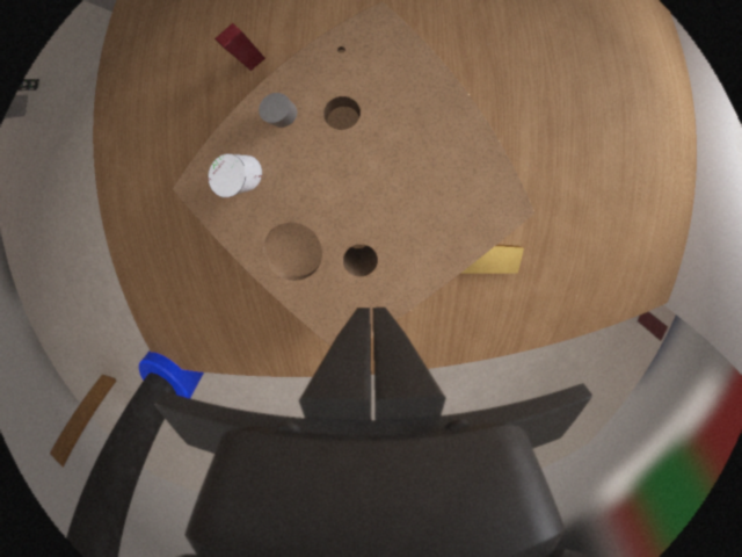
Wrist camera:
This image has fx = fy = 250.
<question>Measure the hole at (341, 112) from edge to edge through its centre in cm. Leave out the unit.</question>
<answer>1.9</answer>
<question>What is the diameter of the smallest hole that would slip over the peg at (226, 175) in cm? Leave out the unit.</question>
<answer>2.1</answer>
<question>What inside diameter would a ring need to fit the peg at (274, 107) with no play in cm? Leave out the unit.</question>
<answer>1.6</answer>
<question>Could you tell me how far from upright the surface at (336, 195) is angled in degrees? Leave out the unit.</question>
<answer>90</answer>
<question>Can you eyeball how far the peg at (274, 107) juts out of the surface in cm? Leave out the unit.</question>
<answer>1.6</answer>
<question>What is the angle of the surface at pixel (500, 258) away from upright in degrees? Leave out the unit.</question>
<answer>90</answer>
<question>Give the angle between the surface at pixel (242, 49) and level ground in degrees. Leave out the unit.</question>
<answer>90</answer>
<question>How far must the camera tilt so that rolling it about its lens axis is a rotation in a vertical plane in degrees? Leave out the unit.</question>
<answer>65</answer>
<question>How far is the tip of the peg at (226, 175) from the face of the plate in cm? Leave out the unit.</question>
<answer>2.3</answer>
